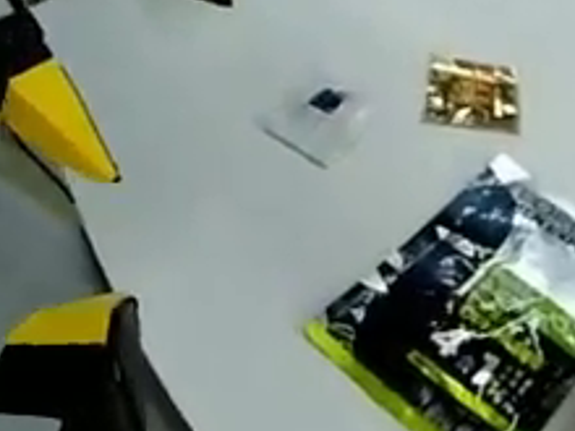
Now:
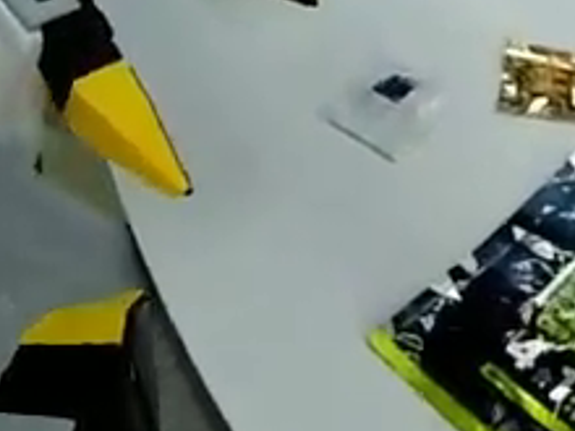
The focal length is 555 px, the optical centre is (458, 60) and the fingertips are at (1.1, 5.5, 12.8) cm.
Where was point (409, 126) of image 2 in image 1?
[340, 136]
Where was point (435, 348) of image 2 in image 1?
[365, 337]
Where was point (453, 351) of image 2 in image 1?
[382, 339]
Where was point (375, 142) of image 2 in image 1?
[308, 150]
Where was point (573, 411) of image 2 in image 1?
[495, 394]
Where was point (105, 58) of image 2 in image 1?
[38, 58]
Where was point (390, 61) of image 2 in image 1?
[326, 76]
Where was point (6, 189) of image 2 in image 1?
out of view
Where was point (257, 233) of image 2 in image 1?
[200, 233]
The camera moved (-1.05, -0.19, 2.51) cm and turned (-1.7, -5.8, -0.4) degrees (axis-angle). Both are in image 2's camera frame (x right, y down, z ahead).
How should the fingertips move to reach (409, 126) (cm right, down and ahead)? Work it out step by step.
Match in image 1: (340, 136)
Lens distortion: too large to triangulate
Estimated depth ≈ 32.4 cm
Right of the camera = (x − centre x) × depth ÷ focal length = (409 − 458) × 32.4 ÷ 555 = -2.9 cm
Down from the camera = (y − centre y) × depth ÷ focal length = (126 − 60) × 32.4 ÷ 555 = 3.9 cm
From the fingertips = (right, down, depth) − fingertips = (-2.9, 3.9, 32.4) − (1.1, 5.5, 12.8) = (-4.0, -1.6, 19.6) cm
Would the fingertips close on that exact spot? no
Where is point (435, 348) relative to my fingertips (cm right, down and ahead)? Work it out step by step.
Match in image 1: (365, 337)
Lens distortion: significant, but it mostly cancels in the depth
With the camera's turn undone = (365, 337) rotated by (1.7, 5.8, 0.4) degrees = (421, 313)
Disparity in y = 313 − 348 = -35 px
Pixels from centre = 313 − 60 = 253 px
Depth = (focal length × move down − pixels from centre × move ahead) ÷ disparity = (555 × (-0.19) − 253 × 2.51) ÷ (-35) = (-105.45 − 635.03) ÷ (-35) = -740.48 ÷ (-35) = 21.2 cm
Right of the camera ≈ -1.0 cm
Down from the camera ≈ 12.2 cm
From the fingertips = (right, down, depth) − fingertips = (-1.0, 12.2, 21.2) − (1.1, 5.5, 12.8) = (-2.1, 6.7, 8.4) cm
Would the fingertips close on that exact spot? no
